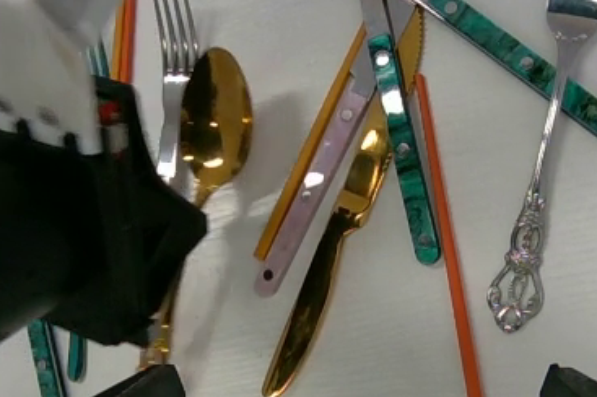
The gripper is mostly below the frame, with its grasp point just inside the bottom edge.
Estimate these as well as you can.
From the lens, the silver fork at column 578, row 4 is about twenty-nine centimetres away.
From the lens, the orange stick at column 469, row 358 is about thirty-one centimetres away.
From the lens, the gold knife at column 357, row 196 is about thirty-two centimetres away.
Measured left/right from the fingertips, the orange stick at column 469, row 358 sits five centimetres right.
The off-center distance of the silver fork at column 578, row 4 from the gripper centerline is ten centimetres right.
